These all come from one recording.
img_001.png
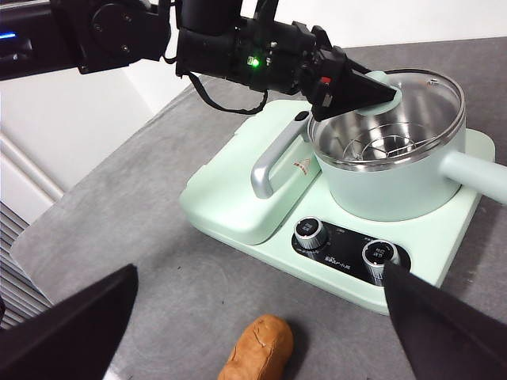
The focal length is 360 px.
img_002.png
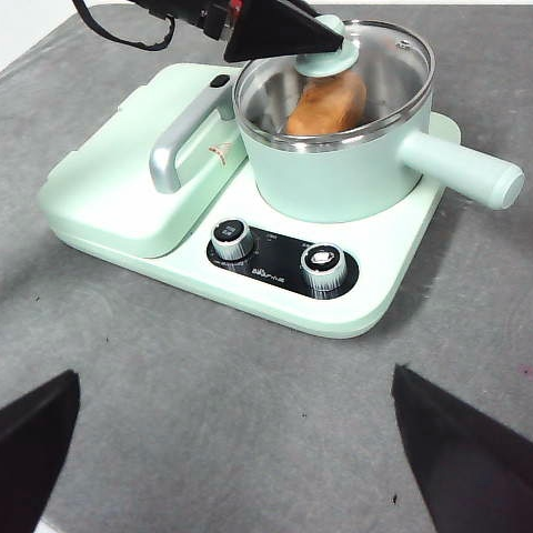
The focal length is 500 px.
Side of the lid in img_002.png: right.
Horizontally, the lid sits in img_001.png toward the right.
